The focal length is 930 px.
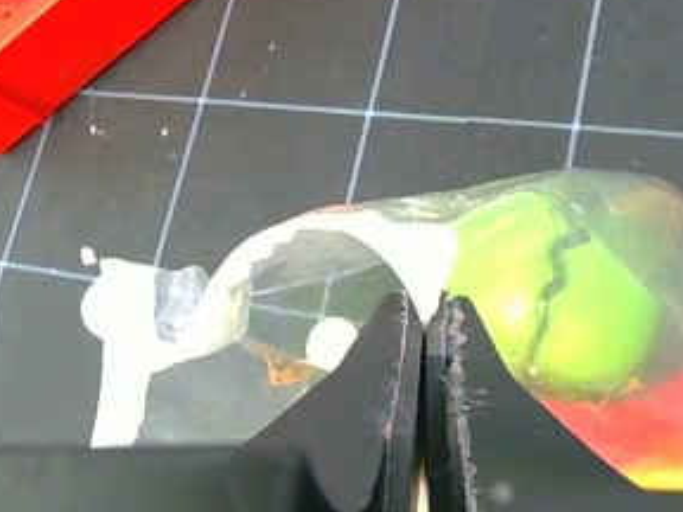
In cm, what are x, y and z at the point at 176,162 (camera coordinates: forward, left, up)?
(52.3, 9.0, 5.2)

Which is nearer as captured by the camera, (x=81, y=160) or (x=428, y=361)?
(x=428, y=361)

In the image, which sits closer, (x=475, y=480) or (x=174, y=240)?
(x=475, y=480)

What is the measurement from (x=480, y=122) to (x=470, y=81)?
0.02 meters

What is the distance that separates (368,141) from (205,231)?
0.10 m

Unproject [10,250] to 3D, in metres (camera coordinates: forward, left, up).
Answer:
(0.556, 0.188, 0.004)

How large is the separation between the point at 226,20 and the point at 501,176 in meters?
0.20

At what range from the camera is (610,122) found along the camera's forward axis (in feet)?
1.39

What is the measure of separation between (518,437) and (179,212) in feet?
1.44

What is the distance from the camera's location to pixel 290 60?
1.670ft

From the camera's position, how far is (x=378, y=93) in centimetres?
48.1

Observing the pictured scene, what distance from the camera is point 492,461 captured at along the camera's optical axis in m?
0.08

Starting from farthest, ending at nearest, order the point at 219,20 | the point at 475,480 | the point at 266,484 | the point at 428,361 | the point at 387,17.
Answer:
1. the point at 219,20
2. the point at 387,17
3. the point at 428,361
4. the point at 475,480
5. the point at 266,484

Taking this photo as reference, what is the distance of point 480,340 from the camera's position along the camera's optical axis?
0.12 meters

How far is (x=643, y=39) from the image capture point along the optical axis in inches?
16.80

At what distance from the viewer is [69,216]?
21.40 inches

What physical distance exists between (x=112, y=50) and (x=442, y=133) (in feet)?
0.69

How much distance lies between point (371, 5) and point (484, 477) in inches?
17.53

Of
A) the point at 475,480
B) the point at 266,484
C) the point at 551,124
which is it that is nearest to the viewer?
the point at 266,484

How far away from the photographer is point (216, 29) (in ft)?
1.75

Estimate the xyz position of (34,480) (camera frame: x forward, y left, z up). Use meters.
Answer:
(0.036, 0.011, -0.008)

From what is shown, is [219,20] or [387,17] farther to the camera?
[219,20]

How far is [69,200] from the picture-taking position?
0.55 meters
